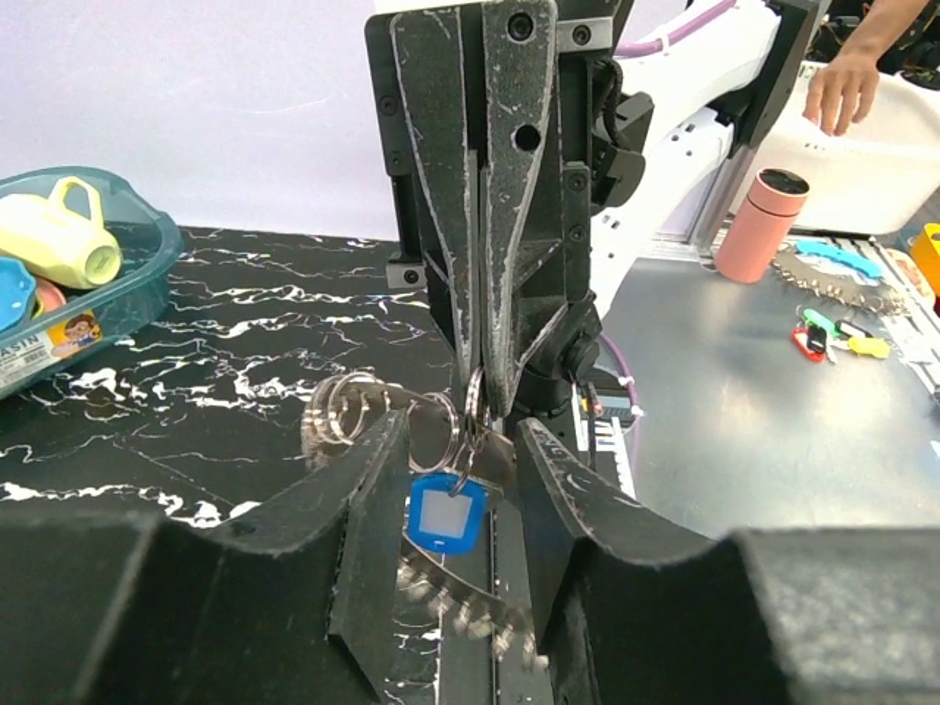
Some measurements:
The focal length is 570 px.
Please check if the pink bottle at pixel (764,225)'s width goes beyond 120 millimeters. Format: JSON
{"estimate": false}

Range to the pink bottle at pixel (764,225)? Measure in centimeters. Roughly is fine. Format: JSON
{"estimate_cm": 69}

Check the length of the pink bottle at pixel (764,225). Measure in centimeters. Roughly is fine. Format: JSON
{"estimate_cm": 14}

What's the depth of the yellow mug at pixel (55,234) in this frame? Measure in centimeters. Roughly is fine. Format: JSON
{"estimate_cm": 59}

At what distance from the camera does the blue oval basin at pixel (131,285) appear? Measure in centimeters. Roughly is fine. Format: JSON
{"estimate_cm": 54}

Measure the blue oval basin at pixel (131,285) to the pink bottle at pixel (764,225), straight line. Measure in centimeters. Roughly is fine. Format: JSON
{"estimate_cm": 70}

